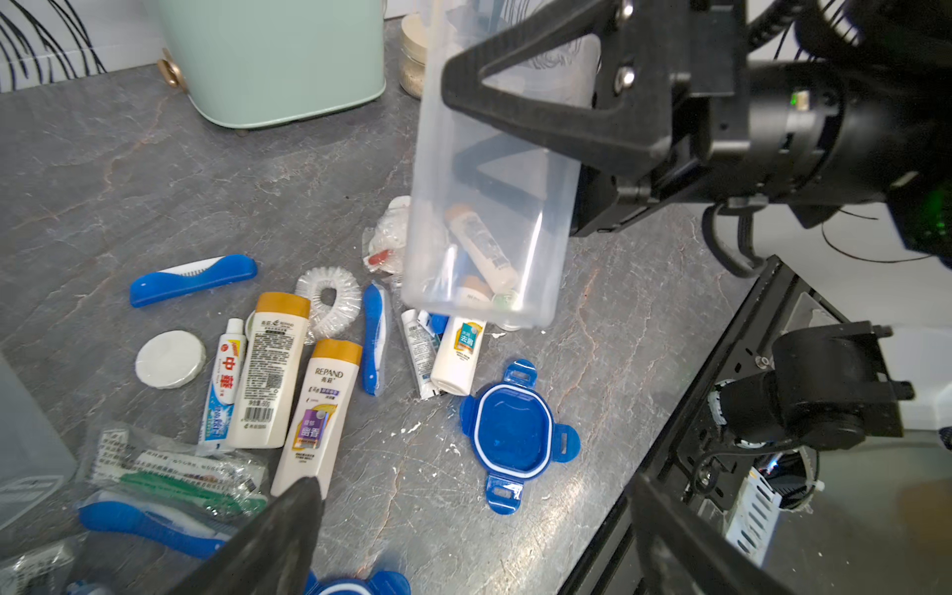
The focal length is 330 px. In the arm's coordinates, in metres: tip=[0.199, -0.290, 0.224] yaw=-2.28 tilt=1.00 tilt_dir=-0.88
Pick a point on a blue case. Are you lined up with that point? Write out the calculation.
Blue case: pixel (160, 286)
Where the gripper would land, going straight down: (407, 494)
Gap right in the image: about -0.234 m
Gap up in the image: about 0.153 m
Image right, in the arm's axes = (cos(yaw), sin(yaw)) = (cos(-2.28), sin(-2.28)) = (-0.651, -0.759)
Image up, in the arm's axes = (-sin(yaw), cos(yaw)) = (0.759, -0.651)
Move = gap right * image right + gap up * image up = -0.234 * (-0.651, -0.759) + 0.153 * (0.759, -0.651) = (0.268, 0.078) m
Target = tip + move = (0.199, -0.290) + (0.268, 0.078) = (0.467, -0.212) m
Distance to move = sqrt(0.268^2 + 0.078^2) = 0.279 m
Lined up (within 0.02 m)? 0.279 >= 0.02, so no
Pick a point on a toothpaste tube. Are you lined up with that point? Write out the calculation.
Toothpaste tube: pixel (233, 345)
Where the gripper would land, going straight down: (407, 494)
Gap right in the image: about -0.158 m
Gap up in the image: about 0.104 m
Image right, in the arm's axes = (cos(yaw), sin(yaw)) = (cos(-2.28), sin(-2.28)) = (-0.651, -0.759)
Image up, in the arm's axes = (-sin(yaw), cos(yaw)) = (0.759, -0.651)
Move = gap right * image right + gap up * image up = -0.158 * (-0.651, -0.759) + 0.104 * (0.759, -0.651) = (0.182, 0.052) m
Target = tip + move = (0.199, -0.290) + (0.182, 0.052) = (0.381, -0.238) m
Distance to move = sqrt(0.182^2 + 0.052^2) = 0.189 m
Lined up (within 0.02 m)? 0.189 >= 0.02, so no
